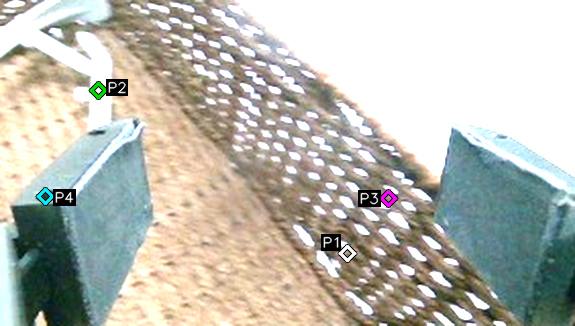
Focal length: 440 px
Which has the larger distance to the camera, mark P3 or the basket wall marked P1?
basket wall marked P1
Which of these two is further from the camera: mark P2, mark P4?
mark P2
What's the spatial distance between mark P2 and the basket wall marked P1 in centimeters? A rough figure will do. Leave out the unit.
21
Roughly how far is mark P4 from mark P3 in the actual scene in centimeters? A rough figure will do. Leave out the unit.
14
